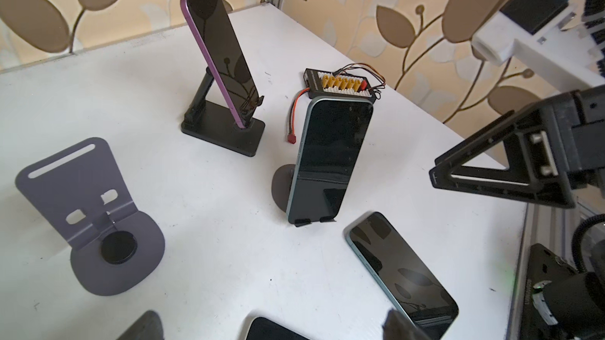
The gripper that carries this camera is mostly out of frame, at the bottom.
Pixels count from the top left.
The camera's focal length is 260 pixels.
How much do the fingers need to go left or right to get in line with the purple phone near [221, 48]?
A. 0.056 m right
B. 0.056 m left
B.
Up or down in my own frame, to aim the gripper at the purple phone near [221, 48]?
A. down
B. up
B.
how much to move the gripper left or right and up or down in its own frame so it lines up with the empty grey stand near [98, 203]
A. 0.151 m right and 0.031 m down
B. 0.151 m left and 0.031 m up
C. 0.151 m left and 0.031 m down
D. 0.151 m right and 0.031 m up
C.
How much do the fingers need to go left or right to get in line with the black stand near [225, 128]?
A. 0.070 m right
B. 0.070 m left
B.
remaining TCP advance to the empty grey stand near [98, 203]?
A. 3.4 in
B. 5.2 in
B.
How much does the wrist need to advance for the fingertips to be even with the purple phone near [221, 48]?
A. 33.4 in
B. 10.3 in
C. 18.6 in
B.
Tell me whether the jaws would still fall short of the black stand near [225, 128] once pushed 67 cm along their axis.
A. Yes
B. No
B.
